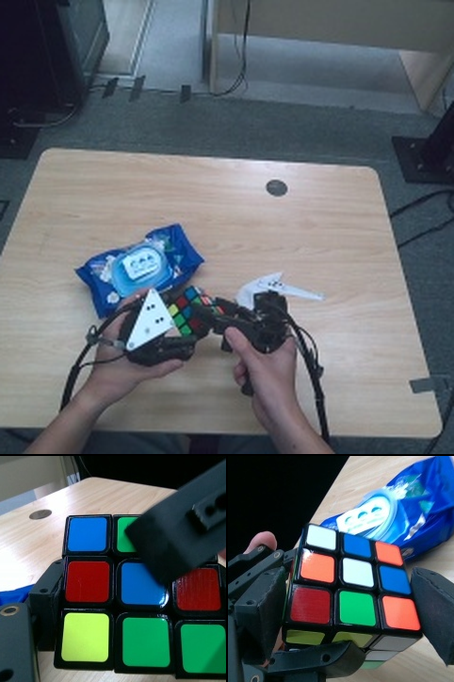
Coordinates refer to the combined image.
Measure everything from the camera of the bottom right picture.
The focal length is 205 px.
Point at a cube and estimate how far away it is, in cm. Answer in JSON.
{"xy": [353, 573], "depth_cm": 9.6}
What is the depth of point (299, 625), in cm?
7.5
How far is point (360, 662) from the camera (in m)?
0.092
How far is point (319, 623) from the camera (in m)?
0.077
